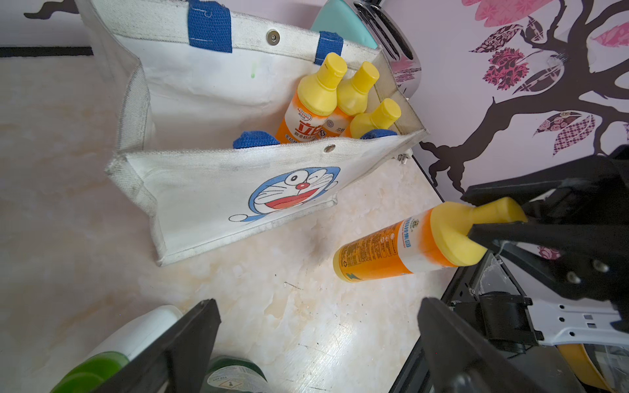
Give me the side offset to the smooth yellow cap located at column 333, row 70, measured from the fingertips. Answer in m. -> Right by 0.018 metres.
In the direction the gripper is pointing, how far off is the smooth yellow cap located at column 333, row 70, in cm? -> 21.0 centimetres.
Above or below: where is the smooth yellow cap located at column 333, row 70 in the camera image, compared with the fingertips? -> Above.
